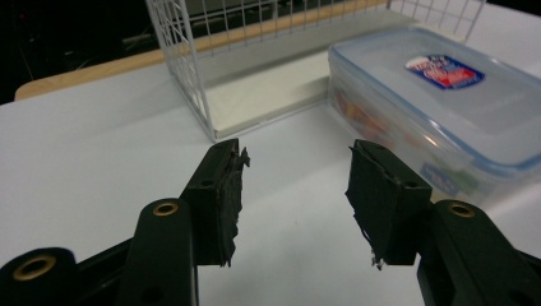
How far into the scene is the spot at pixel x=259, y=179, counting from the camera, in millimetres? 249 millimetres
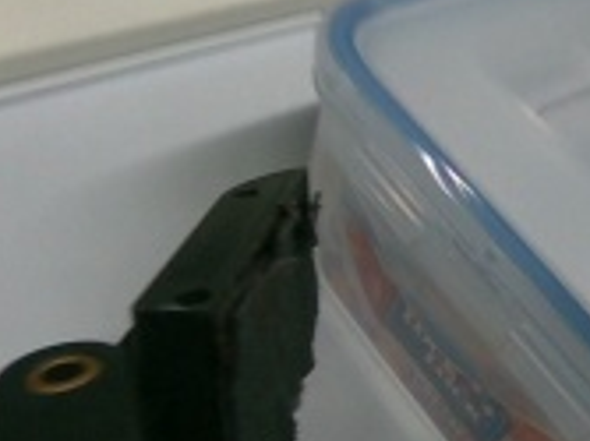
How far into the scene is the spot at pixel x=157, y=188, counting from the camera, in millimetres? 201 millimetres
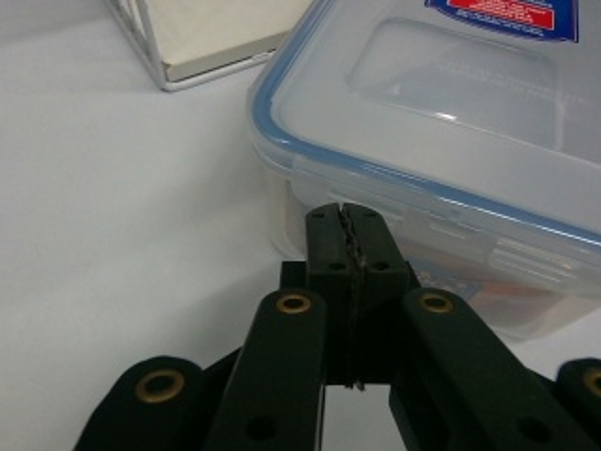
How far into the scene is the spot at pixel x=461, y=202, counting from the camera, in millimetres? 120 millimetres
